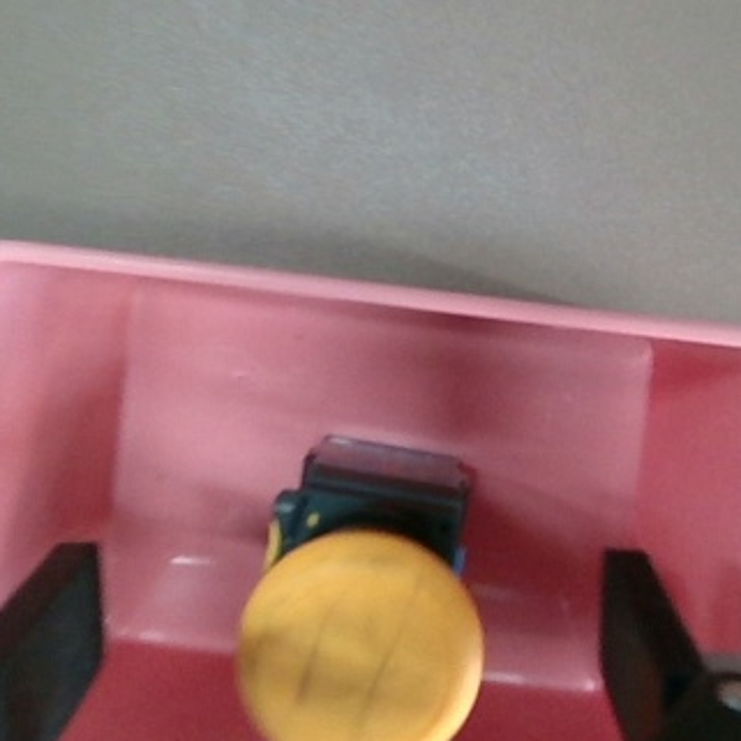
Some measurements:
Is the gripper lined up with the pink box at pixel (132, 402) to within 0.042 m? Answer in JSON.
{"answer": false}
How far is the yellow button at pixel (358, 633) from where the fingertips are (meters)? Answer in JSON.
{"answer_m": 0.028}
